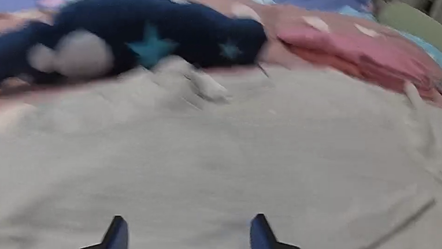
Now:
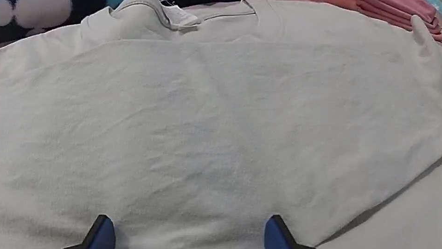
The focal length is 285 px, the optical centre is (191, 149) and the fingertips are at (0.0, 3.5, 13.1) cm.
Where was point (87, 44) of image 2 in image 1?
[134, 109]
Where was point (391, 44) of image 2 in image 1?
[384, 111]
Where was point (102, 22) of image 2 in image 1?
[146, 89]
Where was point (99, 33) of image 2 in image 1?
[145, 100]
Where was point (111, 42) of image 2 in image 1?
[155, 109]
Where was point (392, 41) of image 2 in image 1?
[385, 108]
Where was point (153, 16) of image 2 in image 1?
[189, 87]
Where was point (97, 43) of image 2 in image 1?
[143, 108]
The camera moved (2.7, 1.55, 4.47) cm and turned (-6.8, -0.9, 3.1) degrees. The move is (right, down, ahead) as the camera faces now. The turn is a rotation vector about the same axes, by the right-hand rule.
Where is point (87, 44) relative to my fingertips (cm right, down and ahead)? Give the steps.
In image 1: (134, 109)
Lens distortion: too large to triangulate
Depth: about 17.7 cm
Right of the camera: about -7.2 cm
Down from the camera: about -7.2 cm
From the fingertips = (right, down, depth) - fingertips = (-7.2, -7.2, 17.7) - (0.0, 3.5, 13.1) = (-7.2, -10.7, 4.6) cm
Would closing now pinch that exact spot? no
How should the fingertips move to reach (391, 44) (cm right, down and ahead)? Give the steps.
In image 1: (384, 111)
Lens distortion: too large to triangulate
Depth: about 21.8 cm
Right of the camera: about 19.9 cm
Down from the camera: about -10.4 cm
From the fingertips = (right, down, depth) - fingertips = (19.9, -10.4, 21.8) - (0.0, 3.5, 13.1) = (19.9, -13.9, 8.7) cm
Would closing now pinch that exact spot? no
